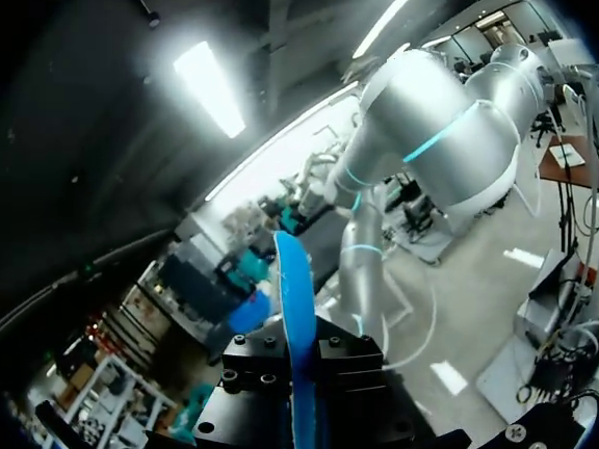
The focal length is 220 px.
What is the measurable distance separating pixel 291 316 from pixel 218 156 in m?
5.893

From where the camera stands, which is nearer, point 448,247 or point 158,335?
point 448,247

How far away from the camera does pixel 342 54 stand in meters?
4.023

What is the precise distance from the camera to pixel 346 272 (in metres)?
0.413

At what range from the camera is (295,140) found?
551.5cm

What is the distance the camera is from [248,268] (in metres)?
1.881

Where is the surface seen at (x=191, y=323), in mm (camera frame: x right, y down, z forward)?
(-2121, 1903, 3612)

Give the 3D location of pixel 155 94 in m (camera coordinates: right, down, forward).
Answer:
(-1.648, -1.543, 1.795)

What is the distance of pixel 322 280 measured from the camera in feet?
4.092

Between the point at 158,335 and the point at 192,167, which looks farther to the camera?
the point at 192,167

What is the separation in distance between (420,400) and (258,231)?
570.9 cm

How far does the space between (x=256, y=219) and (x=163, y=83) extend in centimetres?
456.1

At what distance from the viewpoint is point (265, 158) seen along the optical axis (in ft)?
18.486

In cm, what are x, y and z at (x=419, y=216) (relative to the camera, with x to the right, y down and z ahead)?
(126.1, -10.0, 207.4)

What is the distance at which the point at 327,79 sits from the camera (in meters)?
4.785

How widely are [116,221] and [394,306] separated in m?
4.485

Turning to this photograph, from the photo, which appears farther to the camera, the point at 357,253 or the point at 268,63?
the point at 268,63

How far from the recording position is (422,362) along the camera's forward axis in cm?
99.0

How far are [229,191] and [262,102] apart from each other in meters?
2.626

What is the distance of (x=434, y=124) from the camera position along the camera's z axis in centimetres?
15.3

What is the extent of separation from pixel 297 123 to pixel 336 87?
1.442 m

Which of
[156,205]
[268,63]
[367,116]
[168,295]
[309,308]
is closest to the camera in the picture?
[309,308]

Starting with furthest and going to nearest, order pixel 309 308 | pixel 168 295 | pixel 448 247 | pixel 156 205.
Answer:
pixel 156 205 > pixel 168 295 > pixel 448 247 > pixel 309 308
